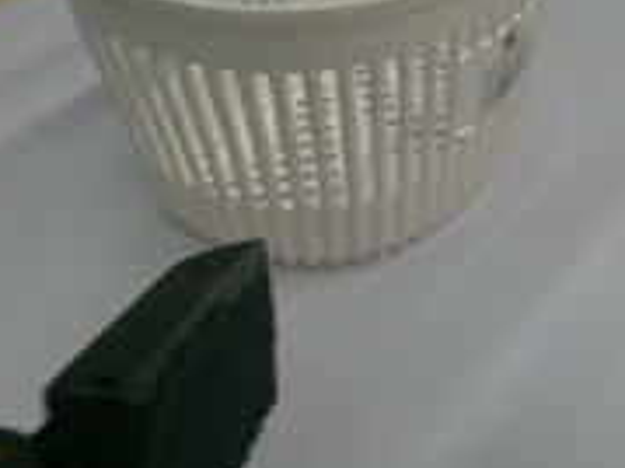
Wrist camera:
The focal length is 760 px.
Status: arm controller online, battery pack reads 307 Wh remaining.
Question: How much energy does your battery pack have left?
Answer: 307 Wh

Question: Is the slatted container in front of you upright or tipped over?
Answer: Standing upright

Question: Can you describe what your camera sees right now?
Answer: A whitish plastic basket with vertical slots stands on a pale, plain surface, with a label bearing a barcode on its right side. A dark gripper finger reaches in from the lower left, and the picture is rather blurry.

Question: How far apart, point to point, are the spot at (x=214, y=375) and the spot at (x=385, y=151) (metres)? No need to be exact. Reply in plain English.
Answer: The vector from the spot at (x=214, y=375) to the spot at (x=385, y=151) has a length of 0.14 meters.

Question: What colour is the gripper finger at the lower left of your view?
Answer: The gripper finger is very dark, close to black.

